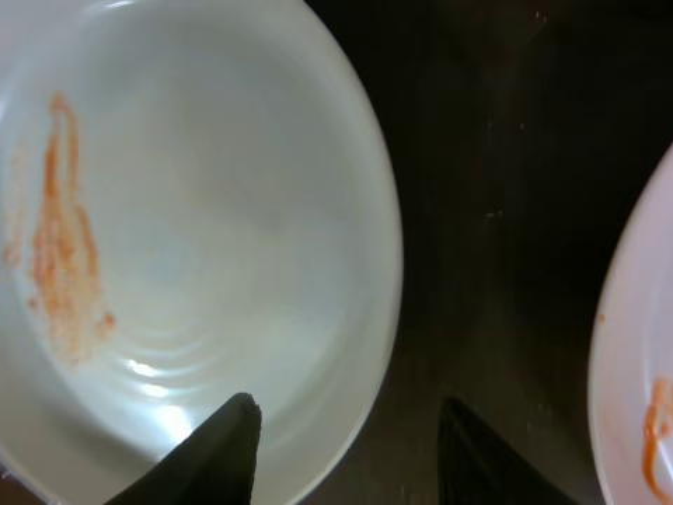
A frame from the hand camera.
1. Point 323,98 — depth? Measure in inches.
5.4 in.
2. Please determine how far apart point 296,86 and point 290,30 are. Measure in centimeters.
1.6 cm.
